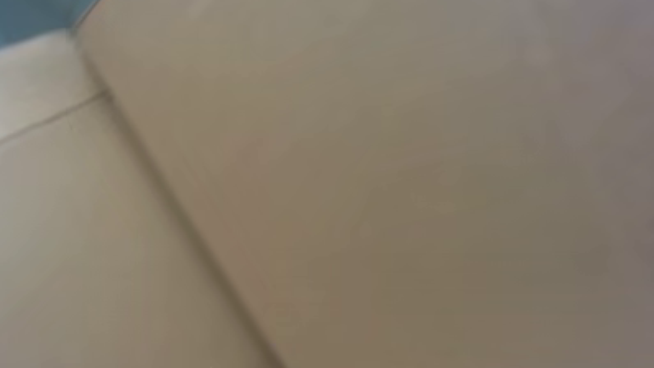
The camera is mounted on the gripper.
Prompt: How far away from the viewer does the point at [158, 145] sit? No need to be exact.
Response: It's about 92 cm away.

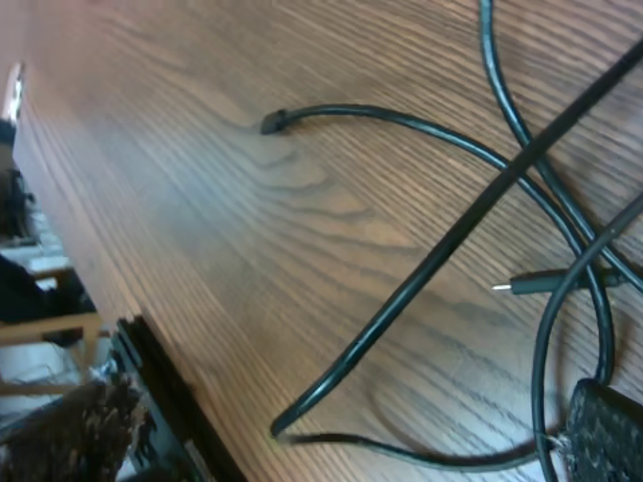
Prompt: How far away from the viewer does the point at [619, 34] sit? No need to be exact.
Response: It's about 14 cm away.

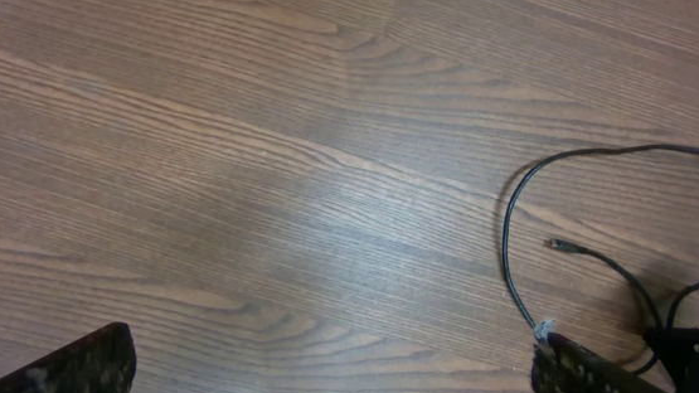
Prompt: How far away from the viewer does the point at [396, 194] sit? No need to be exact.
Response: It's about 40 cm away.

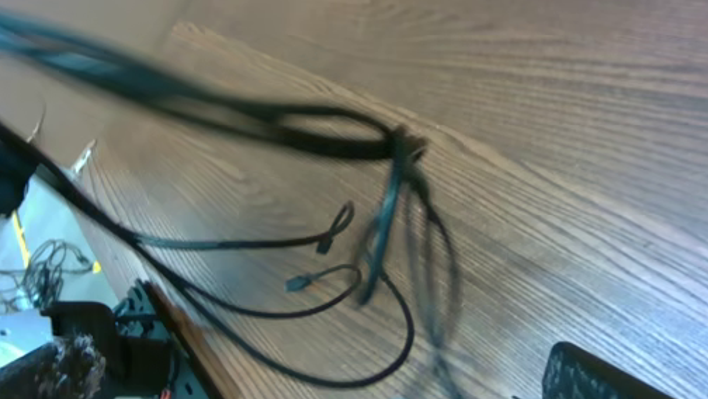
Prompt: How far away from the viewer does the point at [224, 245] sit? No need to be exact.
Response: It's about 57 cm away.

